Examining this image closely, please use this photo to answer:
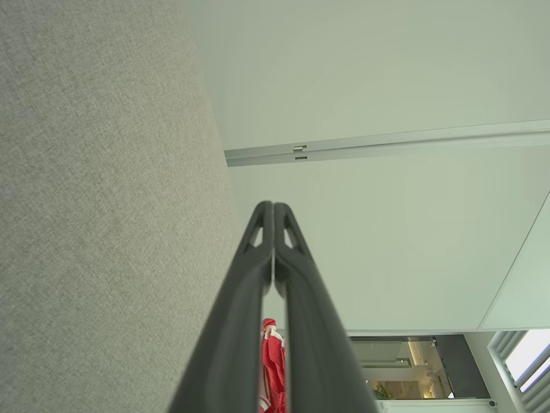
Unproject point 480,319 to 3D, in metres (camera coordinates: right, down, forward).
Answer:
(0.798, 0.438, 1.122)

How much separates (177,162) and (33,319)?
0.175 meters

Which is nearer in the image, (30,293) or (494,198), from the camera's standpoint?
(30,293)

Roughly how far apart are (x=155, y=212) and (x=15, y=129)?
0.120 metres

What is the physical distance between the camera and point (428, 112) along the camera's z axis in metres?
0.689

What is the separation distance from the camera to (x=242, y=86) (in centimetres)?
65.8

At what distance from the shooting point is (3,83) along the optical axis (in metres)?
0.117

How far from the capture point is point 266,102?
679 mm

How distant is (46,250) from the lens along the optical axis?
14.0 centimetres

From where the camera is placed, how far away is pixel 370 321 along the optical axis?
3.836ft

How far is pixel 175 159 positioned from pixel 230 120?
47.4cm

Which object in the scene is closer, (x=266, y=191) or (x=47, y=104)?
(x=47, y=104)

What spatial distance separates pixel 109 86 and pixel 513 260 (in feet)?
3.955

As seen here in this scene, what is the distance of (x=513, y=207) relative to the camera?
83.1 cm

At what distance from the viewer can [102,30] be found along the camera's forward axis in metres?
0.178

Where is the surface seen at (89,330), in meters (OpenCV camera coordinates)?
(-0.114, 0.077, 0.167)

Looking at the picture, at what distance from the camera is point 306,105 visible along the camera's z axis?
2.231ft

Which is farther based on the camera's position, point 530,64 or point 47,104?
point 530,64

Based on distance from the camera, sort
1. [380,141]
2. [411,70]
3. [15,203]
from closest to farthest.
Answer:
[15,203] < [411,70] < [380,141]

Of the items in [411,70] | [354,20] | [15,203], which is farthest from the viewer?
[411,70]

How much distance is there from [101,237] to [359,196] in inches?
29.38

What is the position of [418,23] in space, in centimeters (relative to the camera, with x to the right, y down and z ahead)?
(30.4, -38.6, 58.2)

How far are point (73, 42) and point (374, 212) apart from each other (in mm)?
828
